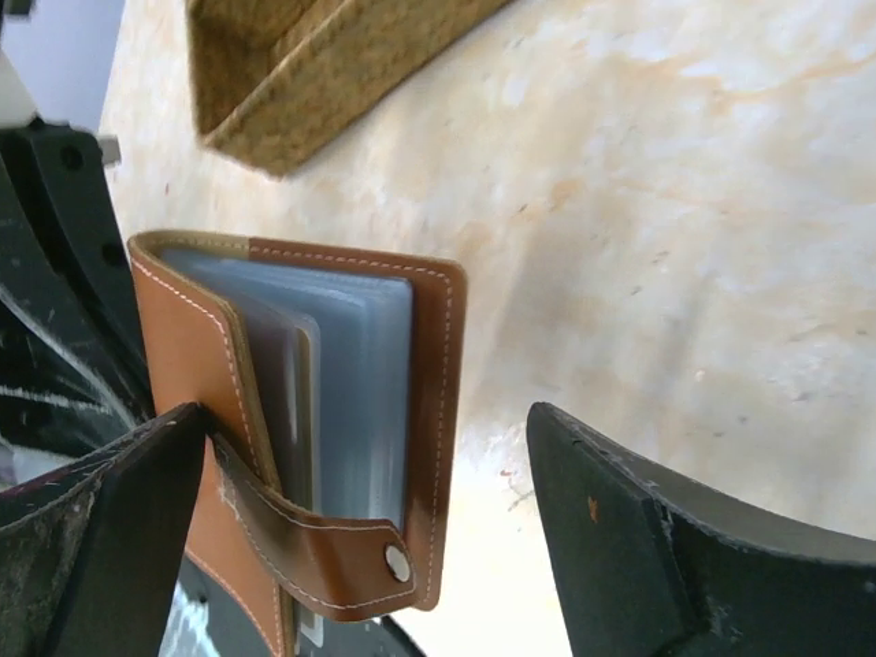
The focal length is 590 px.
The wicker tray at (299, 60) is fixed. To meet it, should the card holder at (355, 567) go farther from the camera or closer to the camera? Reply with one of those two words. -> farther
Which way, up or down in the image, would the card holder at (355, 567) have to slide to end up at the wicker tray at (299, 60)? -> up
is the wicker tray at (299, 60) on the left of the claw? (Y/N) -> Y
